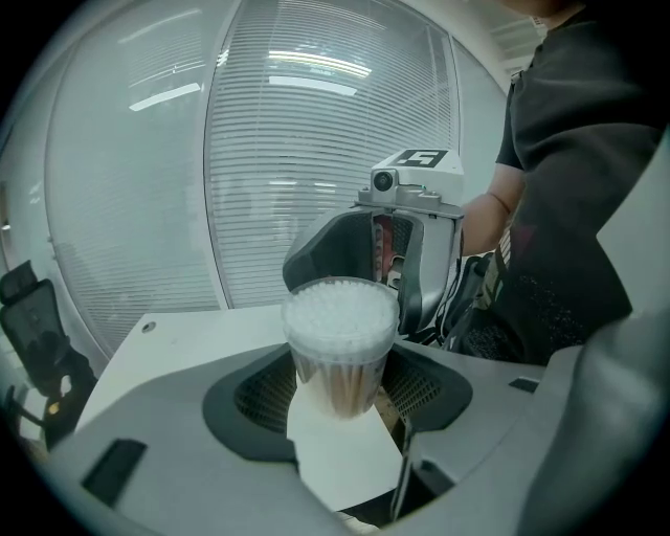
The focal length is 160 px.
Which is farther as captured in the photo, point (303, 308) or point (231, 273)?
point (231, 273)

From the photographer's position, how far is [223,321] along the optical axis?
467 millimetres

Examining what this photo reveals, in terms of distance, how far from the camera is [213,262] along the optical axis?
1.473 feet

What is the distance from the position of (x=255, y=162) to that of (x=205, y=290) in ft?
1.555

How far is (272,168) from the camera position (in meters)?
0.418

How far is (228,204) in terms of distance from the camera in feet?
1.369

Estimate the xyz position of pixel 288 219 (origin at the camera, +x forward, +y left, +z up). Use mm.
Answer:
(498, 156, 162)

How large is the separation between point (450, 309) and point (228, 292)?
4.245 feet

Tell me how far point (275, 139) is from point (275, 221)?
0.847 feet

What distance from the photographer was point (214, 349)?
36.2cm

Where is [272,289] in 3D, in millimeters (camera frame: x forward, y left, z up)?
(578, 241, -81)

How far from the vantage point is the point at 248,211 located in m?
0.447

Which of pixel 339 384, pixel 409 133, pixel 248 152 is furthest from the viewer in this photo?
pixel 409 133

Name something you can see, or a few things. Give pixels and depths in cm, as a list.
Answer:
- cotton swab container [342, 352]: 5.5 cm

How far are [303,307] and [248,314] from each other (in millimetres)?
558

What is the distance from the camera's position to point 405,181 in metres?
0.133

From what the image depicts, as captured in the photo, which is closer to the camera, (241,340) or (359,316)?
(359,316)

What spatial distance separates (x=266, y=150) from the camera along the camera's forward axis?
389 mm
